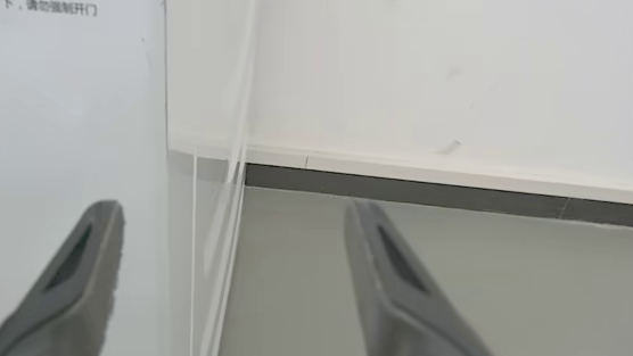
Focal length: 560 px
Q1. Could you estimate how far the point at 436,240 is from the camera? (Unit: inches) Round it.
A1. 34 in

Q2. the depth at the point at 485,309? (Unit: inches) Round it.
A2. 29 in

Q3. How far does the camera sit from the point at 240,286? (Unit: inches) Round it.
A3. 29 in

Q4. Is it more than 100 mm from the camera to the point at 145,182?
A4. Yes

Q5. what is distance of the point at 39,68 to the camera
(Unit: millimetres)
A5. 167 mm

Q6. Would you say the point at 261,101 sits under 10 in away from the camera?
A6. No

